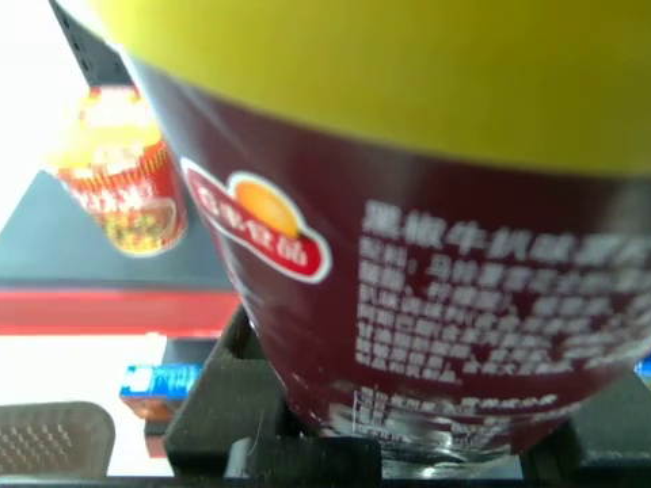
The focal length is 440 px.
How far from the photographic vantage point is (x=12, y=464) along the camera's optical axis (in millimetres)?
344

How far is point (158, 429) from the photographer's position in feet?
2.22

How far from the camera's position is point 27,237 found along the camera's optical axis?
14.63 inches

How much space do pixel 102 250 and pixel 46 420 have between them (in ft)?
0.43

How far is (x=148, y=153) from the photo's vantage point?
0.970ft

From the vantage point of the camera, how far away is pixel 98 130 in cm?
30.4

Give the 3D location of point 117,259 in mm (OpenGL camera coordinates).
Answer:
(-159, -12, -362)

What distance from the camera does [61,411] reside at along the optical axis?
35.2cm

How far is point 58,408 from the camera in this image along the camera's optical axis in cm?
35.3

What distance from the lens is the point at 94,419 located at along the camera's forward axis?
349 mm

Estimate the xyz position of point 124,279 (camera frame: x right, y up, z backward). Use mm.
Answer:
(-150, -27, -352)

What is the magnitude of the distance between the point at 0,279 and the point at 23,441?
0.387ft

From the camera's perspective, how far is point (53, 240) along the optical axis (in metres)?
0.37

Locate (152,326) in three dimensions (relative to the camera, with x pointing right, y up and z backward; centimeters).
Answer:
(-13.2, -6.3, -35.9)
